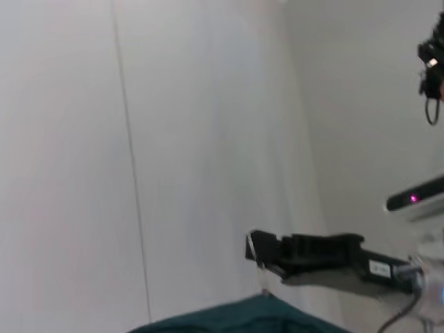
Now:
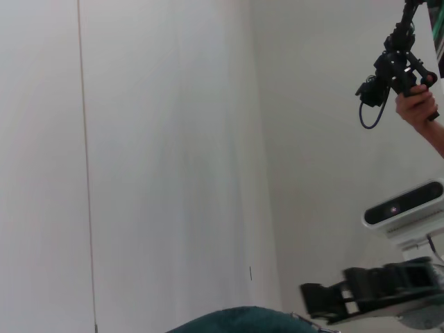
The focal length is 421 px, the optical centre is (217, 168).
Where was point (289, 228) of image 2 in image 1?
[341, 231]
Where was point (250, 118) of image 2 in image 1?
[293, 124]
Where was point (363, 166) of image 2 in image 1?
[414, 164]
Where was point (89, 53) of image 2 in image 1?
[130, 79]
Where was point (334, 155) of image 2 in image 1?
[382, 155]
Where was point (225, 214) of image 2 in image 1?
[271, 219]
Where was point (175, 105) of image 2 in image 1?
[214, 118]
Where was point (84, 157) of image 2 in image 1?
[132, 171]
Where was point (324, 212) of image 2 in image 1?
[376, 213]
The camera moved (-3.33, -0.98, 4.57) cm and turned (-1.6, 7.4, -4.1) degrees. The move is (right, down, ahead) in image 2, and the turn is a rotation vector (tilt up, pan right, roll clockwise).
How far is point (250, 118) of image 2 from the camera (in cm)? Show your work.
Match in image 1: (293, 124)
Lens distortion: small
Corrected for the turn = (293, 124) rotated by (1.6, -7.4, 4.1) degrees = (241, 116)
Shift in x = 241 − 250 = -9 px, too small to triangulate
Depth ≈ 152.1 cm
